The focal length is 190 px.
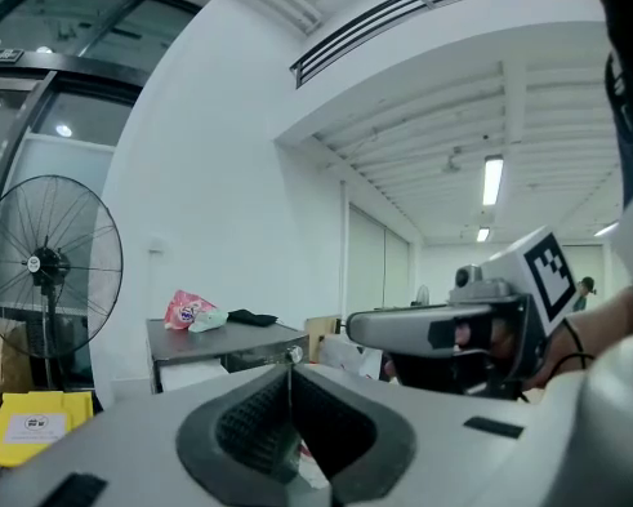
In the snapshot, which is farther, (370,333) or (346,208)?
(346,208)

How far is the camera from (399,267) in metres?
4.532

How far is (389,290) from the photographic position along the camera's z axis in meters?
4.076

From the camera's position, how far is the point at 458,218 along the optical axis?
3835 mm

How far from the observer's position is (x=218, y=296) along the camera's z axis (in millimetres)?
1227

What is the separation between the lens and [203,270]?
1.158m

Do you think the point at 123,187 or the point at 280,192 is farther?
the point at 280,192

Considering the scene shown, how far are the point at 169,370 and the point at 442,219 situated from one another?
16.292 ft

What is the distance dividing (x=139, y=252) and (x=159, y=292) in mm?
272

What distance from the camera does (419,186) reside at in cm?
296.6

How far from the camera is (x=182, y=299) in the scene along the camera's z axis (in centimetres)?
71.5

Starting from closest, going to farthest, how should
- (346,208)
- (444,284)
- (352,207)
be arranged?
(346,208)
(352,207)
(444,284)

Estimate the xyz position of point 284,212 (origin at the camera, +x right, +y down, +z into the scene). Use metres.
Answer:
(-0.295, -0.390, 1.780)

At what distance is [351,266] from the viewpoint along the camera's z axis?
2903 mm

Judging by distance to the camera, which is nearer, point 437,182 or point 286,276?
point 286,276

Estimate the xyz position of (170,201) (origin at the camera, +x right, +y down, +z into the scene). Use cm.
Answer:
(-92.2, -35.3, 102.1)

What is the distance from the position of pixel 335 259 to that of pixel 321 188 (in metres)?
0.869

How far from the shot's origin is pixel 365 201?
3.175 metres

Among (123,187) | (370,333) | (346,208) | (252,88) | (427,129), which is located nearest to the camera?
(370,333)

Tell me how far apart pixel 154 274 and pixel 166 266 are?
0.307 ft

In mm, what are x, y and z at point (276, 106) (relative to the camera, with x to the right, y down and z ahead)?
(-369, -1560, 1759)

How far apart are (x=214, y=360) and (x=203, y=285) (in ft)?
2.756

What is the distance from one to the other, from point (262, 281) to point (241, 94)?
5.792ft
